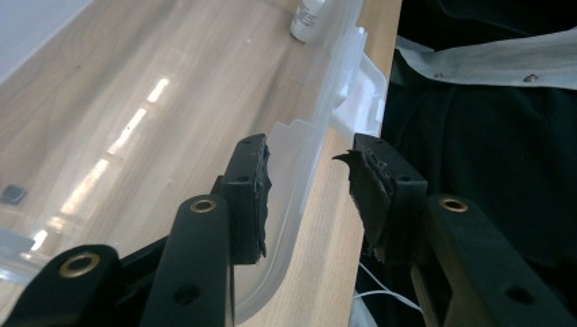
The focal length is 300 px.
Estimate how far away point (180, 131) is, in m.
0.233
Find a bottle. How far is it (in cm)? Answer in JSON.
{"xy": [305, 21], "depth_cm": 29.5}
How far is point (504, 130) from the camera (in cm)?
26.4
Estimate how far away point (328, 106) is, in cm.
15.8
